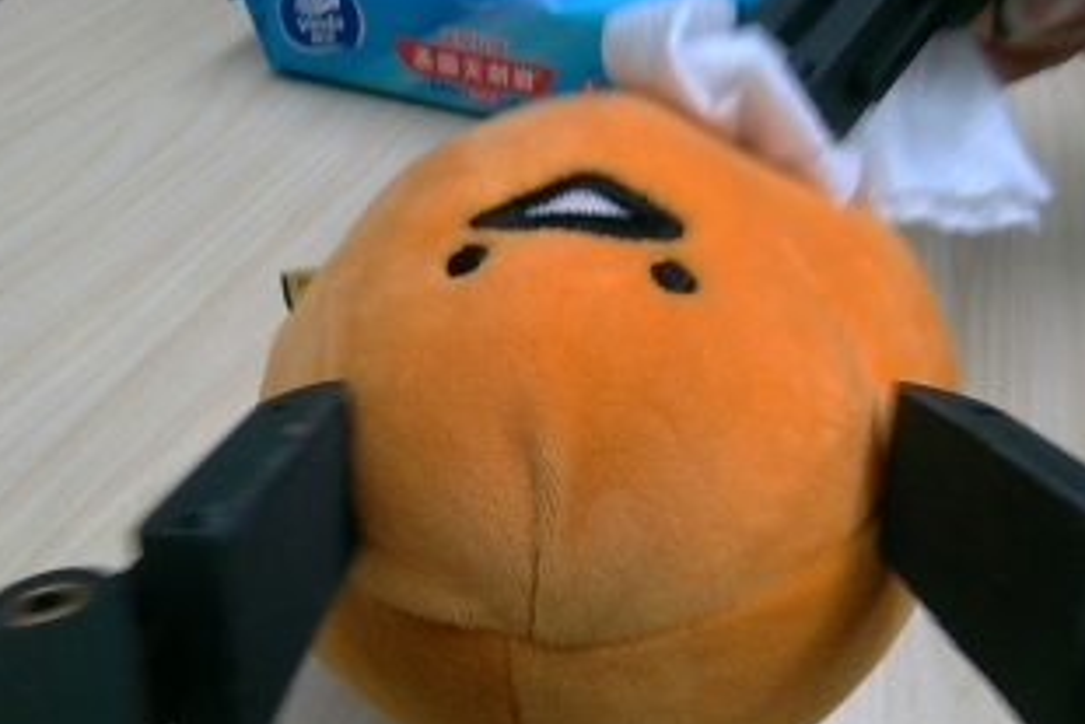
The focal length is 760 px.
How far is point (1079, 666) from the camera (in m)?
0.064
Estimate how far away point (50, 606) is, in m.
0.061
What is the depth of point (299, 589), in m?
0.072
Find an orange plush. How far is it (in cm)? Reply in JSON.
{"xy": [617, 330], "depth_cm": 8.4}
